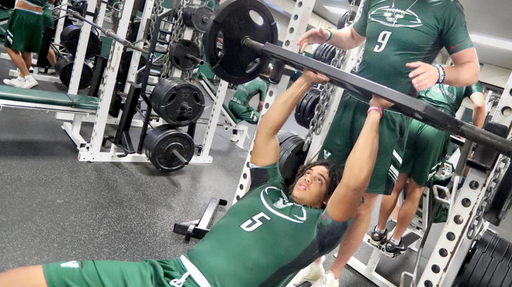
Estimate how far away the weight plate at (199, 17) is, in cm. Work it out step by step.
Endpoints: (181, 14), (213, 14)
Physical size ≈ 24.0 cm
Size in the image = 213 - 181 = 32 px
Focal length ≈ 340 px
Depth = focal length * physical size / size in the image = 340 * 24.0 / 32 = 255.0 cm
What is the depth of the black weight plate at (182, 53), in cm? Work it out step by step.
Endpoints: (168, 55), (200, 55)
Physical size ≈ 25.5 cm
Size in the image = 200 - 168 = 32 px
Depth = focal length * physical size / size in the image = 340 * 25.5 / 32 = 270.9 cm
